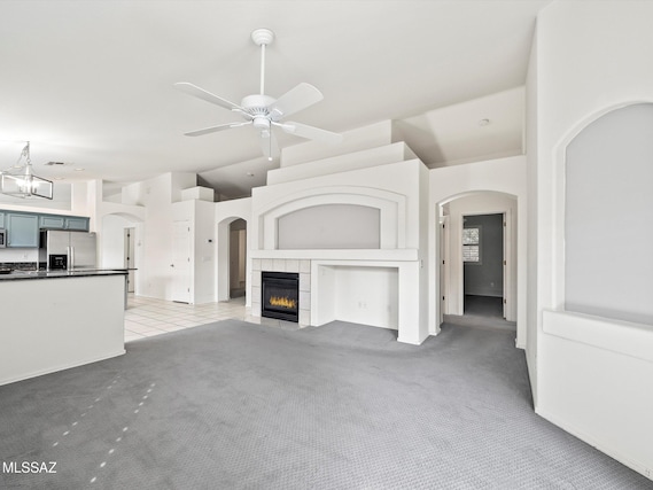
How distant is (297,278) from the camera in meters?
5.29

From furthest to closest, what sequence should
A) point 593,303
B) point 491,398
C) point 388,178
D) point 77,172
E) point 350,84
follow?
point 77,172
point 388,178
point 350,84
point 491,398
point 593,303

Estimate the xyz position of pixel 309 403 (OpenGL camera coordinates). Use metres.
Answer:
(-0.14, -1.31, -2.47)

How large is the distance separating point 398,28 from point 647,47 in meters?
1.76

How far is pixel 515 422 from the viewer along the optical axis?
221 cm

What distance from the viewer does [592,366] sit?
1.99 meters

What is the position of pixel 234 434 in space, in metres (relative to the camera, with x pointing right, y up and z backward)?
(-0.63, -1.29, -2.02)

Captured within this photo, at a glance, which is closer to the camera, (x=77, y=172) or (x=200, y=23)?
(x=200, y=23)

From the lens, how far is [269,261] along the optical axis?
5665mm

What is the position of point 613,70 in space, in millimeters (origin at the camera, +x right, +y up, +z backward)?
(1828, 1113, -1920)

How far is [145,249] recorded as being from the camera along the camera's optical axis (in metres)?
8.63

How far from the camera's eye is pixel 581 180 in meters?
2.16

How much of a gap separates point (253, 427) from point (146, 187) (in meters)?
8.60

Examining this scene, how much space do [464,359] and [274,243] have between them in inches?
146

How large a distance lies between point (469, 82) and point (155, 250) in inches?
329

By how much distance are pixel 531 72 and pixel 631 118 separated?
1359 mm

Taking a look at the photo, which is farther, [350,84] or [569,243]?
[350,84]

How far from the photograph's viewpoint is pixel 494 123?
467 cm

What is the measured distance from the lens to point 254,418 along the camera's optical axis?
2.23m

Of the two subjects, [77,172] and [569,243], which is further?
[77,172]

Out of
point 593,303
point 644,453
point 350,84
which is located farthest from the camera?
point 350,84

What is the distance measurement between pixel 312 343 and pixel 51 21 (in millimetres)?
4230

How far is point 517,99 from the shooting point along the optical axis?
158 inches
